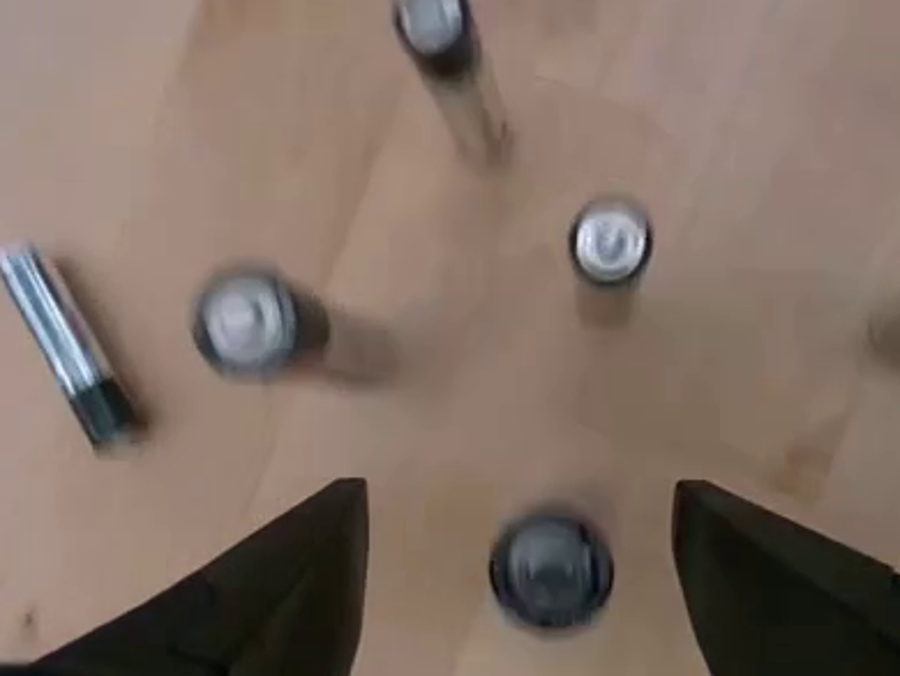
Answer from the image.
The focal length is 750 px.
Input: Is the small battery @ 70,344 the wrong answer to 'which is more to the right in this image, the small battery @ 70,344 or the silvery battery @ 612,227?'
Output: Yes.
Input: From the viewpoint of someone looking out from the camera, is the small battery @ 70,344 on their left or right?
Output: Left.
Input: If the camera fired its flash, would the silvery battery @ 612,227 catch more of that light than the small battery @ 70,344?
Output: Yes.
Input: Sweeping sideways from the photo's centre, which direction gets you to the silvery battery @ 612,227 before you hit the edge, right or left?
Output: Right.
